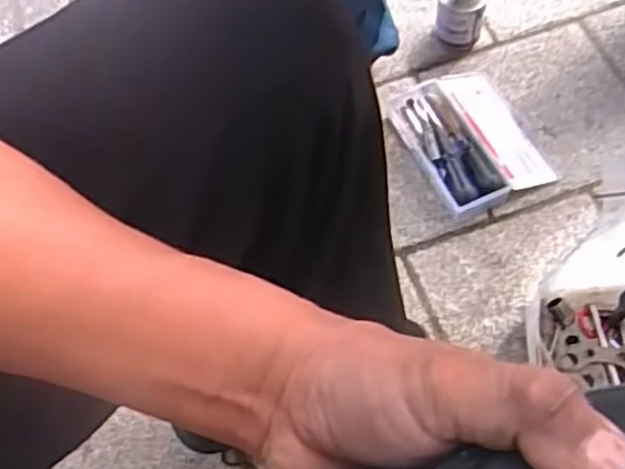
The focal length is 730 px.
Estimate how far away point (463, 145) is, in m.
0.903
